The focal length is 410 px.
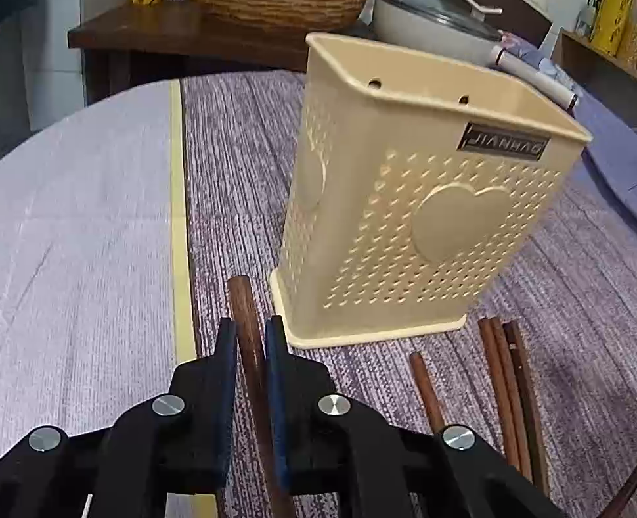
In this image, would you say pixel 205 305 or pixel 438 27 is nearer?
pixel 205 305

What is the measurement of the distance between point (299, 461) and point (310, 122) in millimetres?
142

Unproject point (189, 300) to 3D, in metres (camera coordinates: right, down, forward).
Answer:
(-0.077, 0.025, 0.232)

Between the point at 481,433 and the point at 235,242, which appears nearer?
the point at 481,433

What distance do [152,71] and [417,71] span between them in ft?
2.317

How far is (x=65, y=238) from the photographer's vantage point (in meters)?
0.236

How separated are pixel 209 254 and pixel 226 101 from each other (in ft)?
0.730

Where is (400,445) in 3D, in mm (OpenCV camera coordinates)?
(16, 34, 67)

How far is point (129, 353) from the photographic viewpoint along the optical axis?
7.74 inches

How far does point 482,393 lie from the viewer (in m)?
0.233

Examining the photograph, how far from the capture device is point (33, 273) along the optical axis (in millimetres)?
209

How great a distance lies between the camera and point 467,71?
19.6cm

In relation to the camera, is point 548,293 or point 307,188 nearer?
point 307,188

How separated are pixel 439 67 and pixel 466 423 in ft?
0.652

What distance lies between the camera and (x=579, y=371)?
261 millimetres

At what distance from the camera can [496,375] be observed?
23.9cm

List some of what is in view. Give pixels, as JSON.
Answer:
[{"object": "brown chopstick", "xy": [247, 314]}]

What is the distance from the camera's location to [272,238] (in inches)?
11.23
